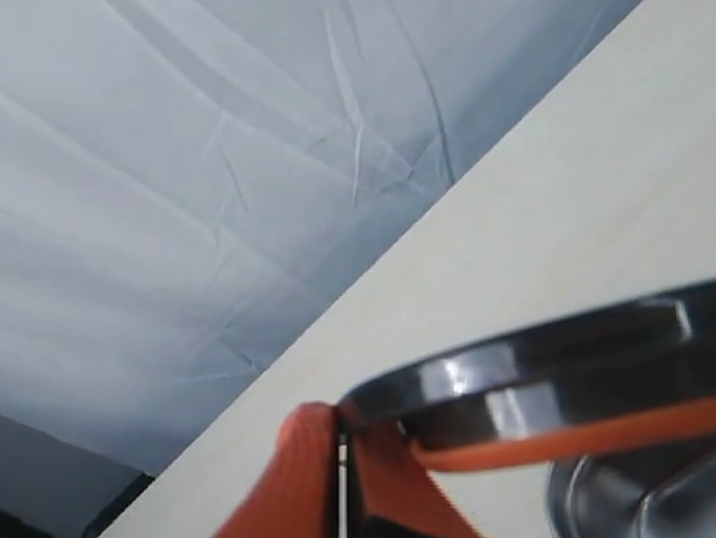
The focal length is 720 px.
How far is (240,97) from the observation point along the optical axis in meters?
0.61

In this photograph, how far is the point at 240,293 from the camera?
0.72 meters

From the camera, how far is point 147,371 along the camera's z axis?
74.7 cm

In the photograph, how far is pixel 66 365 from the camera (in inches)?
28.23

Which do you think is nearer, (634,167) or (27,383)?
(634,167)

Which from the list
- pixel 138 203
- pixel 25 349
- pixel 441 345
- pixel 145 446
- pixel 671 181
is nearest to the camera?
pixel 671 181

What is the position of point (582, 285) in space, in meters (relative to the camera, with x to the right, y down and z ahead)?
(0.146, 0.010, 0.478)

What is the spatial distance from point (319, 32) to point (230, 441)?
1.205 ft

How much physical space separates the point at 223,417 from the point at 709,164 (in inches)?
18.37

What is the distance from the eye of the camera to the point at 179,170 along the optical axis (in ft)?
2.07

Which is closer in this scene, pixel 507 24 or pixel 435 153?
pixel 507 24

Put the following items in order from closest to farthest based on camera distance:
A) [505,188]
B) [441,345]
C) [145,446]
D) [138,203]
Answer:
[441,345] < [505,188] < [138,203] < [145,446]

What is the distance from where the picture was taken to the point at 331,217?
0.70 m

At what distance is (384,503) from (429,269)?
0.52 meters

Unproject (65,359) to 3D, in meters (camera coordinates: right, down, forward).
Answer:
(-0.292, 0.091, 0.713)

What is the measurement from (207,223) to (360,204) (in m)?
0.15

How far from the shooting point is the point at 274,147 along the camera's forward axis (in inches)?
25.23

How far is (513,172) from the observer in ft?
1.95

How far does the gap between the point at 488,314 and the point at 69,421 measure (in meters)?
0.48

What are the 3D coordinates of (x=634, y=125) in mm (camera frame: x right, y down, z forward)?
(198, -103, 527)

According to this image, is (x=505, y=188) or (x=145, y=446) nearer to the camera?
(x=505, y=188)

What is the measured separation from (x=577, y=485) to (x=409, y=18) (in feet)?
1.35

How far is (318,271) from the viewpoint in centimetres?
72.8
